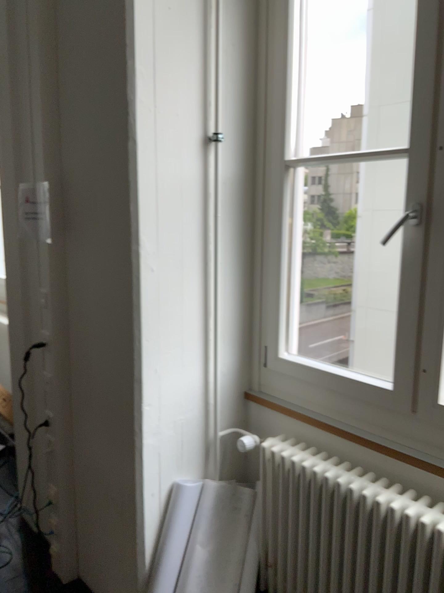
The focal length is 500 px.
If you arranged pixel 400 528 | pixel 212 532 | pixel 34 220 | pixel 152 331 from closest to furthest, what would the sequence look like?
pixel 400 528
pixel 152 331
pixel 212 532
pixel 34 220

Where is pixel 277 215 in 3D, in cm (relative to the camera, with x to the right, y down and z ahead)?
(22, -29, 192)

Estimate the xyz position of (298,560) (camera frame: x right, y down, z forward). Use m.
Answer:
(0.27, 0.95, 1.76)

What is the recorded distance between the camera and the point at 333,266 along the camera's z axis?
2.31 m

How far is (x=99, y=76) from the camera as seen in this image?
5.72 ft

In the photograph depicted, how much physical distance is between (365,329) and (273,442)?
1.80 metres

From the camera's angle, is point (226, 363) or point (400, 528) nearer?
point (400, 528)

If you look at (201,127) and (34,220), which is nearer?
(201,127)

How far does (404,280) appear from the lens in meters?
1.50

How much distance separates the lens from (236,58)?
176 centimetres

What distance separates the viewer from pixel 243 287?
1929 millimetres

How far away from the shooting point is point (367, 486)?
1538mm

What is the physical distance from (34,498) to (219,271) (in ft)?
5.53

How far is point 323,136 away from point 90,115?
966 mm

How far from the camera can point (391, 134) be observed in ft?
5.79

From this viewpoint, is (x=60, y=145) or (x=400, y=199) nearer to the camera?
(x=400, y=199)

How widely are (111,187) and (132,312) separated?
0.46 meters

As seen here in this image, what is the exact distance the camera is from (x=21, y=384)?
2.63 m

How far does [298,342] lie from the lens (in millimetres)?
2154

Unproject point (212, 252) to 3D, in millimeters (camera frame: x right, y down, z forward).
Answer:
(-30, -136, 1805)

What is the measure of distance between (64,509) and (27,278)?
109 centimetres

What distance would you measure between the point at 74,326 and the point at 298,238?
987mm

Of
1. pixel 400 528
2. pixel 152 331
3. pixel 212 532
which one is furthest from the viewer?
pixel 212 532
